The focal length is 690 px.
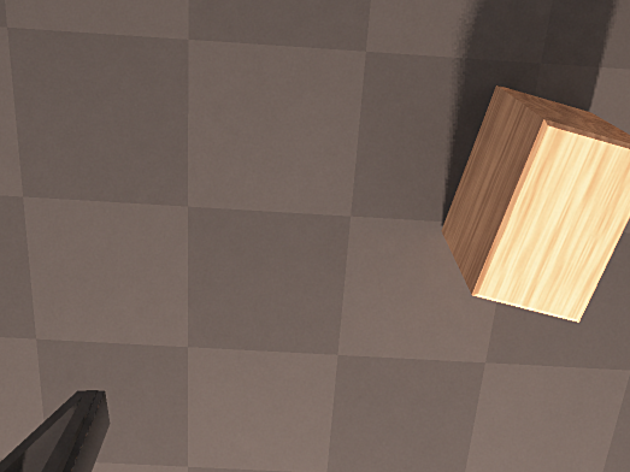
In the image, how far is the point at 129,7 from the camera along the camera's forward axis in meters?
0.211

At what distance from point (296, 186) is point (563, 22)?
0.327 ft

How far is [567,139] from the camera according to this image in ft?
0.581

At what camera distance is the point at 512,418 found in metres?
0.273

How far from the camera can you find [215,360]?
0.261 metres

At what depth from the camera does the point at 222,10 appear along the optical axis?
212mm

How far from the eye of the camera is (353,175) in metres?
0.233

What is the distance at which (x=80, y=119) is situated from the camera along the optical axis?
225 millimetres

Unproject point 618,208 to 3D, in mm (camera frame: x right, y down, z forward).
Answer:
(82, -7, 185)

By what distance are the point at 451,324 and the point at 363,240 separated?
0.157ft

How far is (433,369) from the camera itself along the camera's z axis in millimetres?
263

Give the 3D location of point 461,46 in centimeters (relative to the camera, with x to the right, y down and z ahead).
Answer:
(4.7, -6.0, 21.7)

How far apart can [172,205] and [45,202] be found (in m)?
0.044

